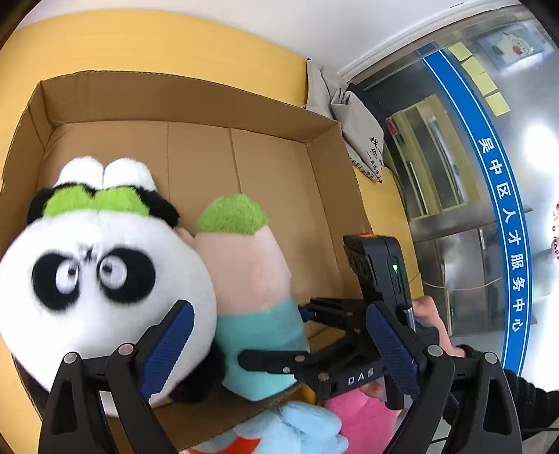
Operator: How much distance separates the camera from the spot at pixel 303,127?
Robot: 36.4 cm.
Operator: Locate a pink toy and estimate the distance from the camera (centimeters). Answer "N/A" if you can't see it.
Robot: 360,415, 22.6 cm
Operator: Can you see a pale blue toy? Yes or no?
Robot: Yes.
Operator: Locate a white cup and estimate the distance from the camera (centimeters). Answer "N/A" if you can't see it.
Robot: N/A
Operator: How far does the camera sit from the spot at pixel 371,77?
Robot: 70.7 cm.
